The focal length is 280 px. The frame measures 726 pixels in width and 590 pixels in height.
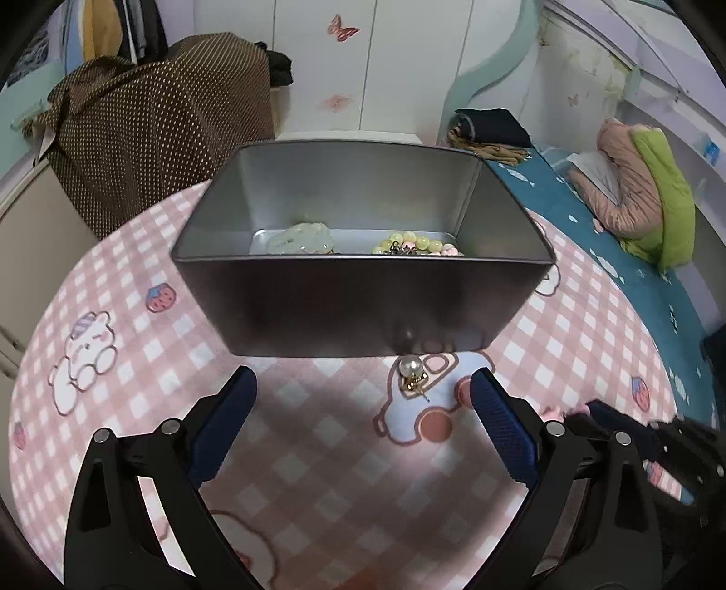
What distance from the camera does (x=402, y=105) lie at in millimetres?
1030

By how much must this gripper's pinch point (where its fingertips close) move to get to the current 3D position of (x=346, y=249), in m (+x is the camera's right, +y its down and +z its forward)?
(-0.010, -0.061, 0.040)

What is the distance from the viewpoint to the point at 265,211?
0.162 m

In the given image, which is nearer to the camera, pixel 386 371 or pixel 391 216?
pixel 386 371

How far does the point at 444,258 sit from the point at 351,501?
10.0cm

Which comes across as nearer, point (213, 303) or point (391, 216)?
point (213, 303)

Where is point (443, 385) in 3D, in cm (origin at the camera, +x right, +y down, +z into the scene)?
(3.9, 4.5, 12.7)

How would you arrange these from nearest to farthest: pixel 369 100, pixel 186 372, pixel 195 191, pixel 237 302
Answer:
pixel 237 302 → pixel 186 372 → pixel 195 191 → pixel 369 100

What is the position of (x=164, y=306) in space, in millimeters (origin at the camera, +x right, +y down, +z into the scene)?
(-122, 9, 139)

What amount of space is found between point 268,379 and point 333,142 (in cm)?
12.5

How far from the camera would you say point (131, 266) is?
156 mm

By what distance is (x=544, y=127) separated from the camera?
106.0cm

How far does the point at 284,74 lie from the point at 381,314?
1.081 m

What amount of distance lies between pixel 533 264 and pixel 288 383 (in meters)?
0.114

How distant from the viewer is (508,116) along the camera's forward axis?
35.72 inches

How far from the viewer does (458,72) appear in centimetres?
88.9

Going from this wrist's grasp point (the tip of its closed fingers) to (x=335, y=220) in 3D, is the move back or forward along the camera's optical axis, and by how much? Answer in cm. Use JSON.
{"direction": "forward", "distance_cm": 4.6}

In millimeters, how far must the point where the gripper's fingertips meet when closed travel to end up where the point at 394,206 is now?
100

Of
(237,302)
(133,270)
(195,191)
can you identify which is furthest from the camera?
(195,191)

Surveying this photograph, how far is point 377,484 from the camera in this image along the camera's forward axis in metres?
0.096

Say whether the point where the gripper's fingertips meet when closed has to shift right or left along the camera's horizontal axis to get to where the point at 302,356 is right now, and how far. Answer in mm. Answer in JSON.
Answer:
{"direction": "left", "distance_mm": 28}

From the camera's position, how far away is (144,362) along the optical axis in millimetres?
115

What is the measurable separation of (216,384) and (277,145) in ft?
0.413

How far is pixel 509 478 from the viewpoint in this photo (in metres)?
0.096

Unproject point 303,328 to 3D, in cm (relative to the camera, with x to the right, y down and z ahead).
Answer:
(-2.3, 1.4, 10.3)

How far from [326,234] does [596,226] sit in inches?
45.64
